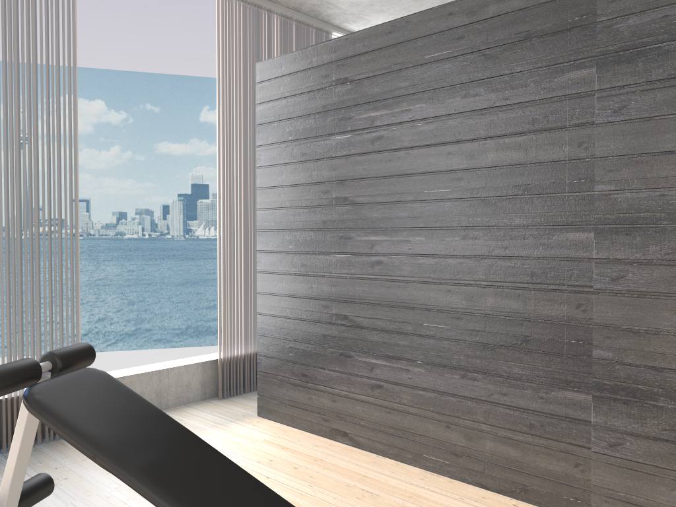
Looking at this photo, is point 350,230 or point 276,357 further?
point 276,357

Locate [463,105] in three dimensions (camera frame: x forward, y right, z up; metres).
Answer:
(2.57, 0.55, 0.65)

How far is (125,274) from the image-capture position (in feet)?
101

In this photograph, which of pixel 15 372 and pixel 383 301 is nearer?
pixel 15 372

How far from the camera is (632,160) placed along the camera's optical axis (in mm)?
2109

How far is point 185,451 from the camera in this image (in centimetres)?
170

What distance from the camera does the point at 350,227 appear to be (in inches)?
120

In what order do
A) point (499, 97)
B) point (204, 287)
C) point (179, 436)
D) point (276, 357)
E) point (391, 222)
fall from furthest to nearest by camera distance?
point (204, 287) > point (276, 357) > point (391, 222) > point (499, 97) > point (179, 436)

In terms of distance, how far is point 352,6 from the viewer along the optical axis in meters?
4.25

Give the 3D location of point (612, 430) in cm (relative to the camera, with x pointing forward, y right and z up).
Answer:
(218, 102, -66)

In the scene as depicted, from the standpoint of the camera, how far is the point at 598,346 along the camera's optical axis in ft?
7.23

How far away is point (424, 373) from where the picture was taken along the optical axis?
8.99ft

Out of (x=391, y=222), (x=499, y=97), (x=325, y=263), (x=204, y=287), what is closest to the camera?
(x=499, y=97)

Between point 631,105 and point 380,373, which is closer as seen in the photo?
point 631,105

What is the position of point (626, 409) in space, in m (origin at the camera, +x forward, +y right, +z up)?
(2.14, 1.06, -0.57)

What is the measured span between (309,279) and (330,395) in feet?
2.10

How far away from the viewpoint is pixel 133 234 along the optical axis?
30.9 m

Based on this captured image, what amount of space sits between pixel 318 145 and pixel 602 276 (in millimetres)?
1621

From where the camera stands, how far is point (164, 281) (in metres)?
31.5

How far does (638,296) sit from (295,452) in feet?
5.85

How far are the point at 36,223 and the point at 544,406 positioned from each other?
8.60ft

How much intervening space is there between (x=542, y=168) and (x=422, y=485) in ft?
4.77

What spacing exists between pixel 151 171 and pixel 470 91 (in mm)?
30643
